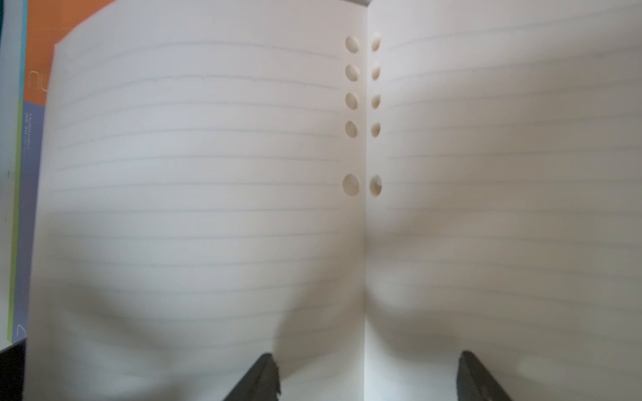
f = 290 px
Prompt: Tell me the distance from the viewpoint to pixel <584, 63>. Answer in centimeters. Leave out the unit.
Response: 7.5

Prompt: Is it more than 6 centimetres from the camera to pixel <379, 183>? Write 1 for yes and 0 for no.
Response: 1

Prompt: What's the distance to pixel <535, 328> from the camera position? Answer in centimeters. Leave out the unit.
Response: 8.3

Prompt: What's the distance between pixel <379, 183> and pixel <248, 376>? Answer in centimeters. Leave out the unit.
Response: 7.3

Prompt: Distance between pixel <444, 193> and pixel <462, 129> please
Answer in centimeters. Leave out the unit.
Response: 2.1

Prompt: What is the distance between the camera and pixel <462, 129>? Answer in centimeters. Leave out the unit.
Response: 9.3

Prompt: Determine whether pixel <248, 376> is positioned at a distance of less than 20 centimetres from the camera. Write 1 for yes and 0 for no.
Response: 1

Prompt: pixel <212, 89> further than 21 centimetres from cam
Write 1 for yes and 0 for no.
Response: 0

